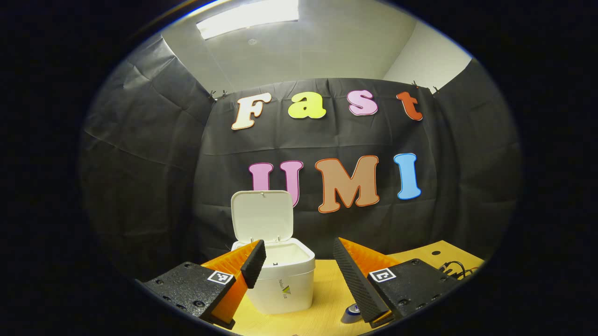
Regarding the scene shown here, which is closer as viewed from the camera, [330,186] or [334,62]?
[330,186]

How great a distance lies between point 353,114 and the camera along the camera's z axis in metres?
0.755

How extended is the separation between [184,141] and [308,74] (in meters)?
1.889

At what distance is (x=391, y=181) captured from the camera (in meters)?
0.662

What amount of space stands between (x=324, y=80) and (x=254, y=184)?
89.8 cm

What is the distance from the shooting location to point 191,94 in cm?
61.8

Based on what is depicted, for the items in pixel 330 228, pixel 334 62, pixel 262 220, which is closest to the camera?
pixel 262 220

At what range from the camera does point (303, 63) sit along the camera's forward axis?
4.864 ft

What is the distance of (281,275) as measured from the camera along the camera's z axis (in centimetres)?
25.7

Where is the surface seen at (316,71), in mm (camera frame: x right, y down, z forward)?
(250, -1559, 1631)

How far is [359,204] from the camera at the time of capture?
0.695 meters

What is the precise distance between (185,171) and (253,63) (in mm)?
1810

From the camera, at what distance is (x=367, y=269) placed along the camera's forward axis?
7.5cm

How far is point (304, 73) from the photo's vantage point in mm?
1687

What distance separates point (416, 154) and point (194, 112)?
4.454 feet

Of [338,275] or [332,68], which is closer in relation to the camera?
[338,275]

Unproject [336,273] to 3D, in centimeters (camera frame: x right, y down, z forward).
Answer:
(17.0, 53.6, 49.6)

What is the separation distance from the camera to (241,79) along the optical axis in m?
1.702

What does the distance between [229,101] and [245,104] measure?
17.6 cm

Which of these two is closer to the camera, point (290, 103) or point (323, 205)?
point (323, 205)

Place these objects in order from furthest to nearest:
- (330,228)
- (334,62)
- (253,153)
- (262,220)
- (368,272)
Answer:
1. (334,62)
2. (253,153)
3. (330,228)
4. (262,220)
5. (368,272)

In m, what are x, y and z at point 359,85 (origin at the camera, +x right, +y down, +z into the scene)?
(0.402, -0.636, 0.776)

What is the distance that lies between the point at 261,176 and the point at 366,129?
647 millimetres
